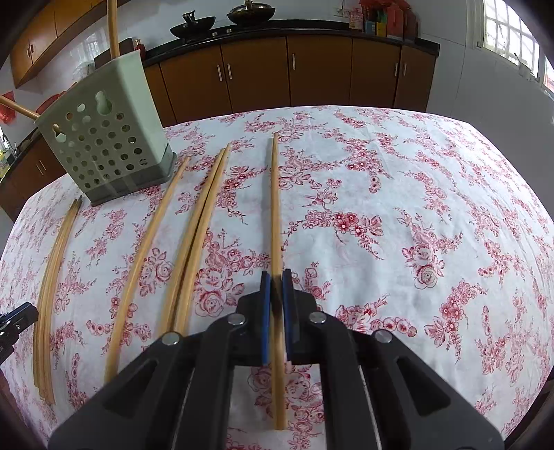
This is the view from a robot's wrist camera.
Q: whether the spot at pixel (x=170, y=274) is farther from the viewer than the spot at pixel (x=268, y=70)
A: no
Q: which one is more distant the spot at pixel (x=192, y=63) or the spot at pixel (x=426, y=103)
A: the spot at pixel (x=426, y=103)
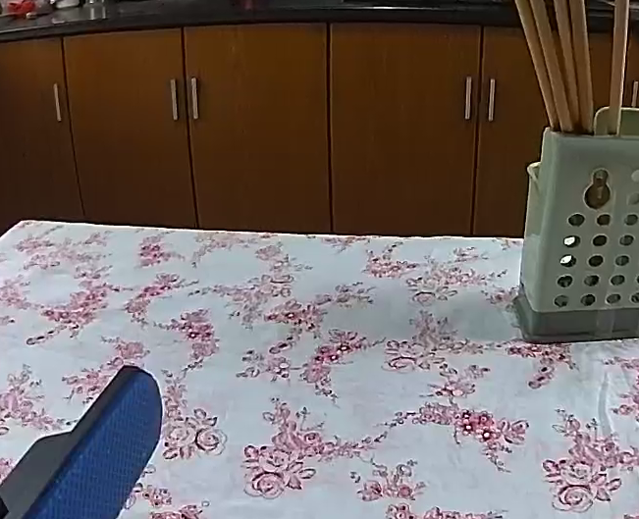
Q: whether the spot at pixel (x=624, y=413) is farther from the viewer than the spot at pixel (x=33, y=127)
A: no
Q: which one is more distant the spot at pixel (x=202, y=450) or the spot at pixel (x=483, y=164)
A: the spot at pixel (x=483, y=164)
